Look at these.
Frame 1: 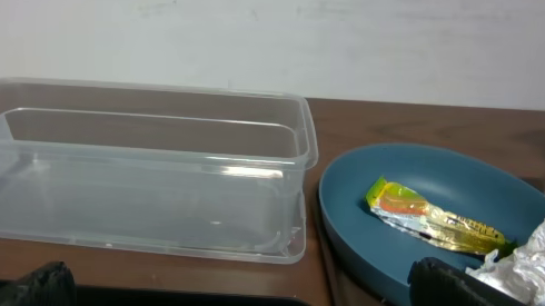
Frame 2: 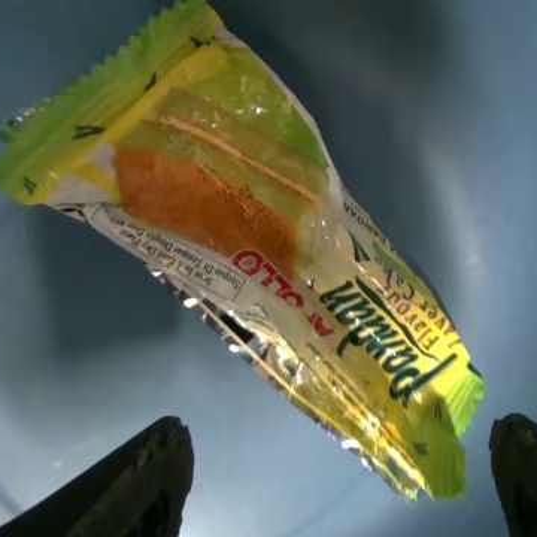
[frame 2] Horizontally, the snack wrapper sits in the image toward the left.
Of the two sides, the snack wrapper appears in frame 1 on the right.
